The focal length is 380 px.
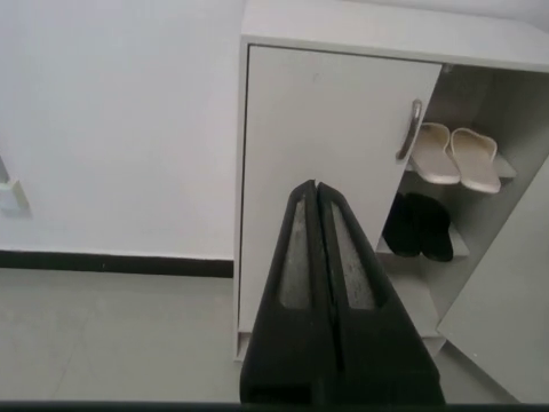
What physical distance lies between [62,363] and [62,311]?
163 millimetres

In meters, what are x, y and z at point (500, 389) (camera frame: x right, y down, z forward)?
(0.665, 0.541, 1.064)

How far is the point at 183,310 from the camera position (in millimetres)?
1145

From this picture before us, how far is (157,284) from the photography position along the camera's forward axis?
47.30 inches

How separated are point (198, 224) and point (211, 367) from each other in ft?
1.329

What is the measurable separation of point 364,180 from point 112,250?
0.865 m

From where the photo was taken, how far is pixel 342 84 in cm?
54.1

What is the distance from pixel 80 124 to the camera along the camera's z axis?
2.997 ft

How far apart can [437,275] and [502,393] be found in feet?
1.331

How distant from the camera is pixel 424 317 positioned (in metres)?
1.027

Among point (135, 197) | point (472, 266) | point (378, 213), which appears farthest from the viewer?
point (135, 197)

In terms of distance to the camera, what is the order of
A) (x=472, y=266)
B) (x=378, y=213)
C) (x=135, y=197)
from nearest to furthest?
(x=378, y=213), (x=472, y=266), (x=135, y=197)

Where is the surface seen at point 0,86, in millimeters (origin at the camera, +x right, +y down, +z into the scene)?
(-617, -269, 856)

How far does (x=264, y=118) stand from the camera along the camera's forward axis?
56.7 cm

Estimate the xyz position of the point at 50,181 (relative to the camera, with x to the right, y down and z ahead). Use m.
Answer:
(-0.601, -0.066, 1.015)

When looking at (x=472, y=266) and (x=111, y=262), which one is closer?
(x=472, y=266)

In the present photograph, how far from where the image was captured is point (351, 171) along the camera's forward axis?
63.7 cm

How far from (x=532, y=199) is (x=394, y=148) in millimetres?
316

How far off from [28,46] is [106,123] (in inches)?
8.32

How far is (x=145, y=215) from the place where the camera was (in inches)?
42.99

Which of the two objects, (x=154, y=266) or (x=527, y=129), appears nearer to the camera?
(x=527, y=129)

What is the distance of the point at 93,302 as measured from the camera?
114.0cm

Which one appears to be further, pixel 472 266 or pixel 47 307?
pixel 47 307
